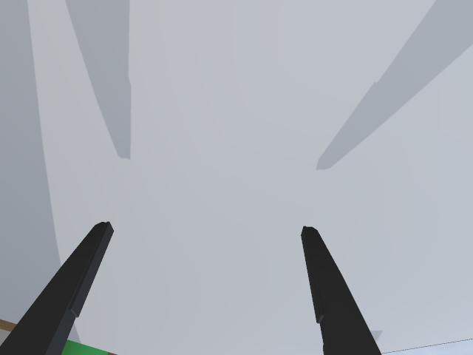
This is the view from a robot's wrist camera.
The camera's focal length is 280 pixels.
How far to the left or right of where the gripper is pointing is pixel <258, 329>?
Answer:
right: 2.7 centimeters
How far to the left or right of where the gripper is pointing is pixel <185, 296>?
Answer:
left: 2.4 centimeters
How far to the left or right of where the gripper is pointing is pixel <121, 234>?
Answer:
left: 4.5 centimeters
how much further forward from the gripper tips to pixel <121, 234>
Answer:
approx. 2.0 centimeters
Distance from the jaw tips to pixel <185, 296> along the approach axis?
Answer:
approx. 2.3 centimeters
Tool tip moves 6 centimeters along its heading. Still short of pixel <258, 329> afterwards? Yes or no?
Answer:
no
